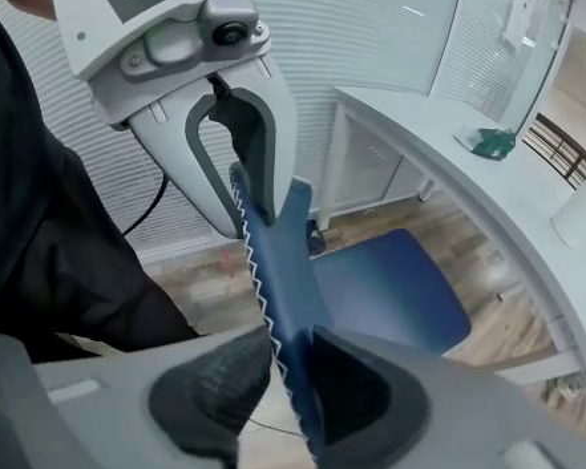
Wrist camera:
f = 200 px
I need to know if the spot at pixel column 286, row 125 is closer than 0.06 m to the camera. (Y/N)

N.

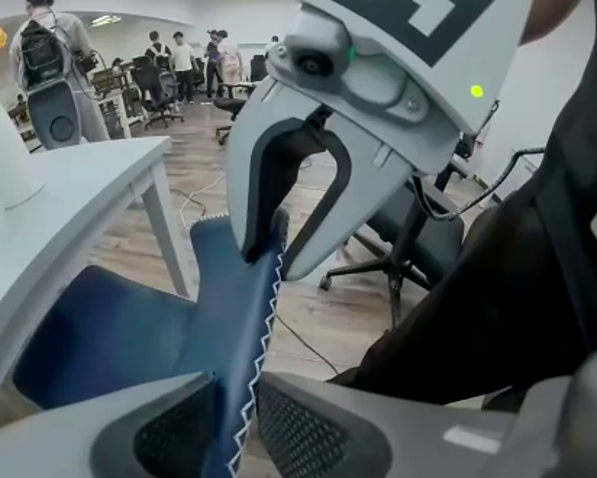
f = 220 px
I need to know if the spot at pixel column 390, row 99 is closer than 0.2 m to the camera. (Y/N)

Y.

